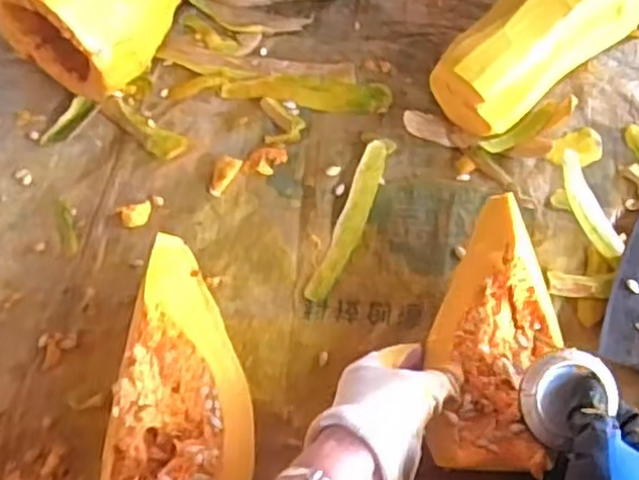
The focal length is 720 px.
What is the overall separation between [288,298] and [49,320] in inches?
7.04

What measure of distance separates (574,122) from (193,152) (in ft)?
1.113

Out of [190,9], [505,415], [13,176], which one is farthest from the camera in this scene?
[190,9]

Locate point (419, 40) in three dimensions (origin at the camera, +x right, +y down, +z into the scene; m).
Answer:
(0.101, -0.195, 0.711)

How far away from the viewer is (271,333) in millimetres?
569

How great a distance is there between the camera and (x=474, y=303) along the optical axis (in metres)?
0.509

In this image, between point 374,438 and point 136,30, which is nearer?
point 374,438

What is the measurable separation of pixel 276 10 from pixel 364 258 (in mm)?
306

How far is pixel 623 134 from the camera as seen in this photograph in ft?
2.009

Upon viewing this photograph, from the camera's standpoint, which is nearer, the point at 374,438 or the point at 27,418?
the point at 374,438

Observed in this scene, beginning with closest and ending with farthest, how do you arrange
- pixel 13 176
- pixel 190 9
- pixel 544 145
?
pixel 544 145, pixel 13 176, pixel 190 9

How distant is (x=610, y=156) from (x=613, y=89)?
0.071 meters

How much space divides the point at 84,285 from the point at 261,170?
16.9cm

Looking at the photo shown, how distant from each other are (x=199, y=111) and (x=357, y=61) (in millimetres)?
154

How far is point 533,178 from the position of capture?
60.1cm

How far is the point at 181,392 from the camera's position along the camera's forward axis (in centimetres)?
50.0

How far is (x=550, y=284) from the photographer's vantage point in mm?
547

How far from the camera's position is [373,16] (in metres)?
0.739

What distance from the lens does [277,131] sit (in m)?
0.676

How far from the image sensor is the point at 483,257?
1.731 ft

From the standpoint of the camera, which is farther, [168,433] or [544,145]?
[544,145]

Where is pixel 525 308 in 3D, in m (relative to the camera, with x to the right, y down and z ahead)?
(0.151, 0.051, 0.508)

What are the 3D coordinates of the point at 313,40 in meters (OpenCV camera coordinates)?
(-0.001, -0.194, 0.730)
